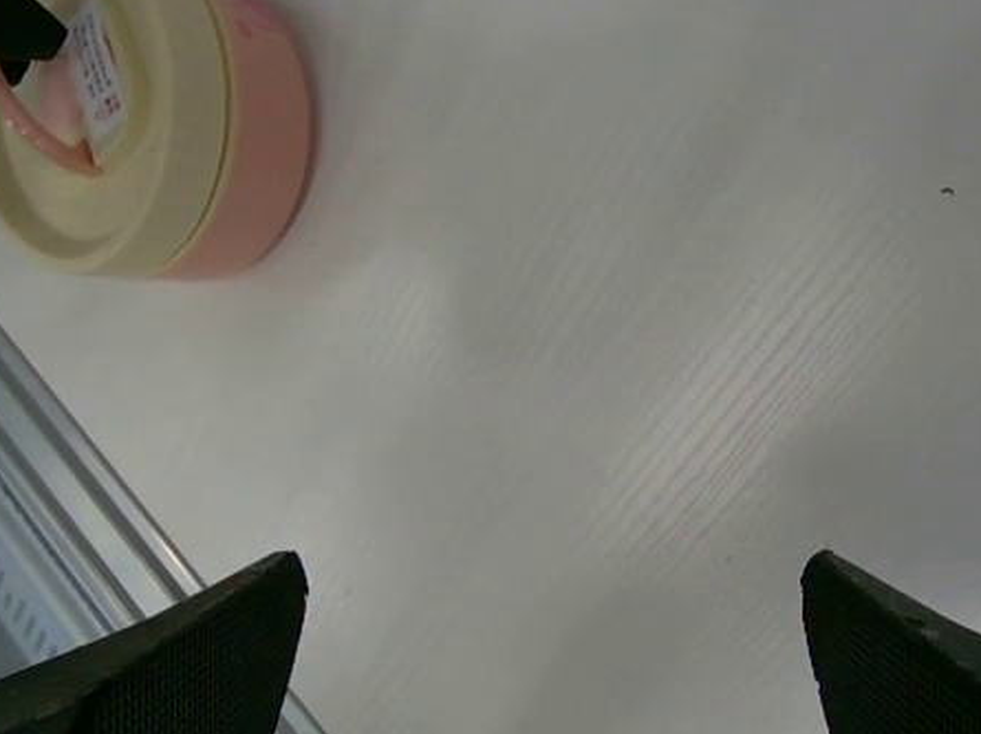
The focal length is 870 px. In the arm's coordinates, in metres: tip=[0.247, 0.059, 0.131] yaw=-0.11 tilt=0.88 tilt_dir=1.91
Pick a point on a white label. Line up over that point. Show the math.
White label: pixel (91, 56)
Spot straight below the gripper: (741, 491)
Error right in the image ≈ -0.199 m
Error up in the image ≈ 0.135 m
Image right, in the arm's axes = (cos(yaw), sin(yaw)) = (cos(-0.11), sin(-0.11)) = (0.994, -0.110)
Image up, in the arm's axes = (-sin(yaw), cos(yaw)) = (0.110, 0.994)
Move = error right × image right + error up × image up = -0.199 × (0.994, -0.110) + 0.135 × (0.110, 0.994) = (-0.183, 0.156) m
Target = tip + move = (0.247, 0.059) + (-0.183, 0.156) = (0.064, 0.215) m
Distance to move = √((-0.183)² + 0.156²) = 0.240 m
Lined up to begin with (within 0.02 m)? 0.240 ≥ 0.02, so no
